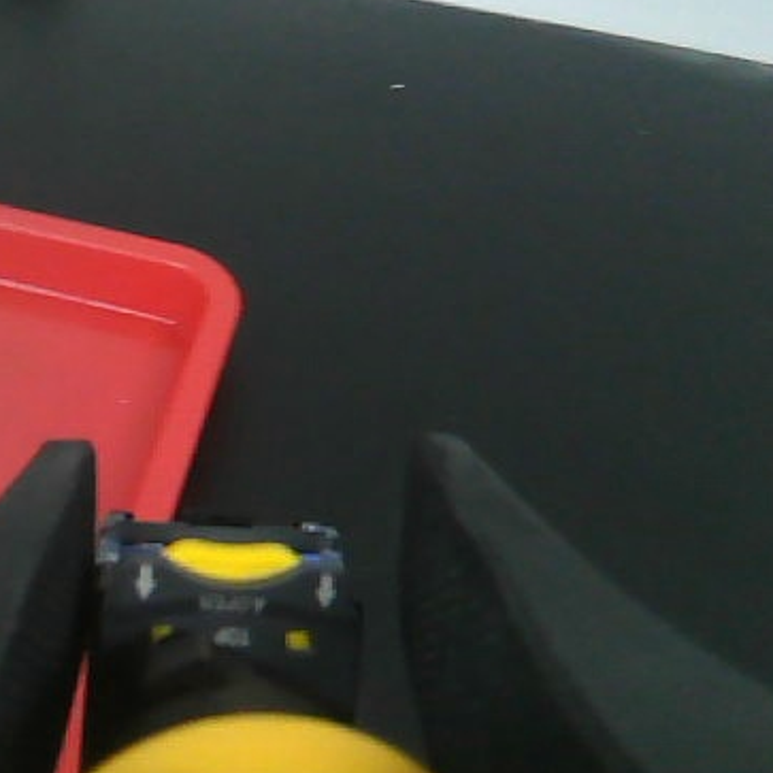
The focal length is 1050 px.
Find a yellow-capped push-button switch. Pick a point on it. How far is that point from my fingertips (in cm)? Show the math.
Where the fingertips would meet: at (249, 516), depth ≈ 12.0 cm
Yellow-capped push-button switch: at (231, 563), depth ≈ 11.2 cm
Ahead = object depth - fingertip depth = 11.2 - 12.0 = -0.8 cm
Right of the fingertips ≈ -0.2 cm
Down from the fingertips ≈ 0.3 cm
Total distance = √(ahead² + right² + down²) = √((-0.8)² + (-0.2)² + 0.3²) = 0.9 cm
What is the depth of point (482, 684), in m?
0.088
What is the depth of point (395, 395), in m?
0.489
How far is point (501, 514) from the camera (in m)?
0.098
